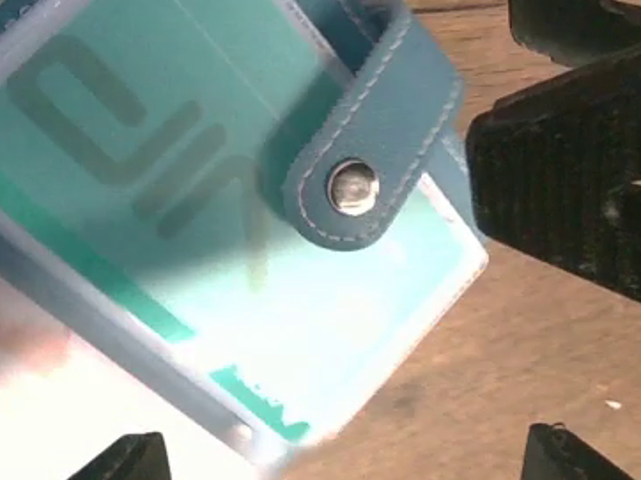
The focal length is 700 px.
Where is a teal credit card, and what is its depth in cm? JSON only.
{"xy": [137, 131], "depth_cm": 11.1}
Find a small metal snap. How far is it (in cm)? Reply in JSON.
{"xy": [355, 185], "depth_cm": 12.1}
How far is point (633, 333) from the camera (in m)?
0.204
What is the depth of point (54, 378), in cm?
11.7
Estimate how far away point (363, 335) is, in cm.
14.0
